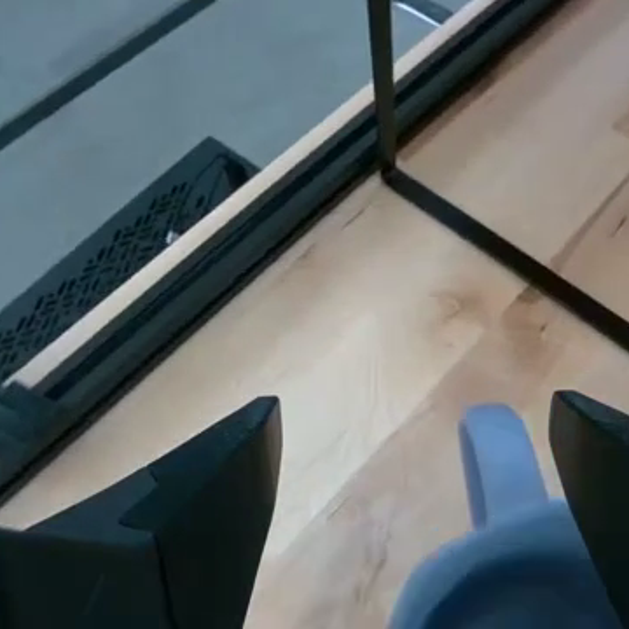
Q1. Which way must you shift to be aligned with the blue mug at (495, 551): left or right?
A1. right

